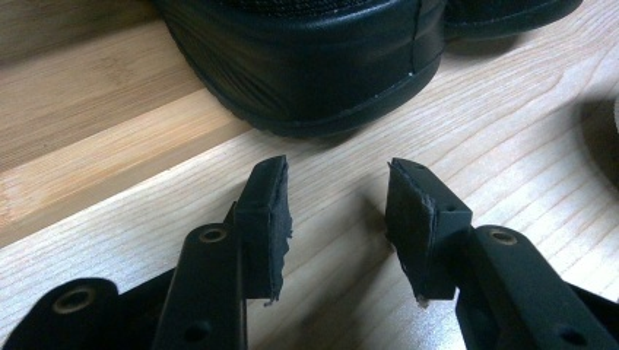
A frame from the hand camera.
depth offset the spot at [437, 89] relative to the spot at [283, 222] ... 0.056 m
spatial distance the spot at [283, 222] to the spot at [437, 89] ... 0.098 m
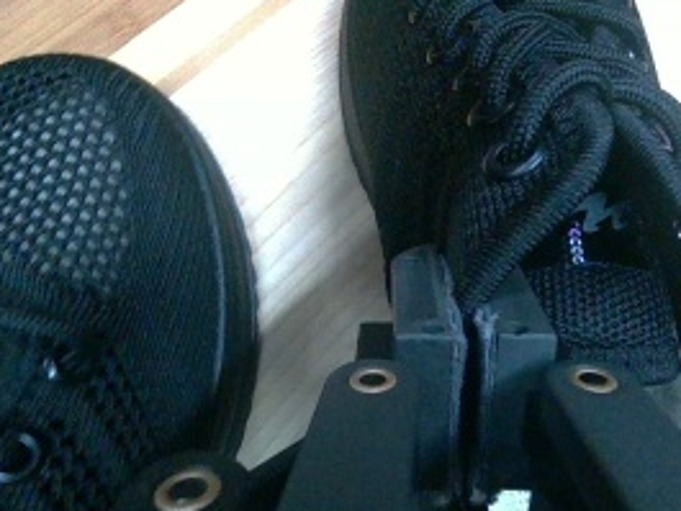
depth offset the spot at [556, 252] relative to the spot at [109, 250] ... -0.043 m
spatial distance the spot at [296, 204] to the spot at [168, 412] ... 0.085 m
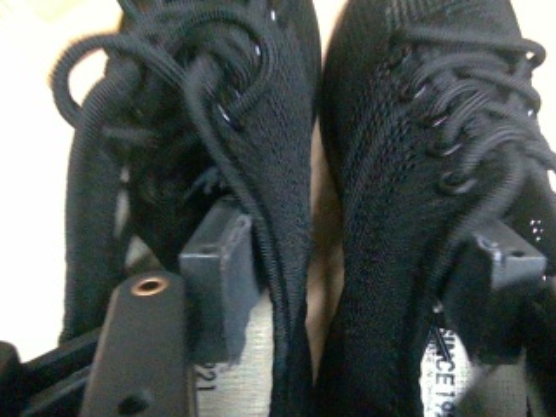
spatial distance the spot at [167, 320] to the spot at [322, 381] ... 0.130 m
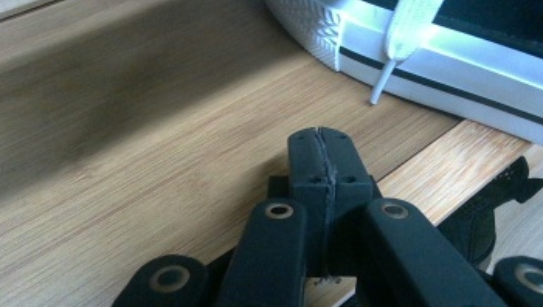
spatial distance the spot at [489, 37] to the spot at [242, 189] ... 0.092 m
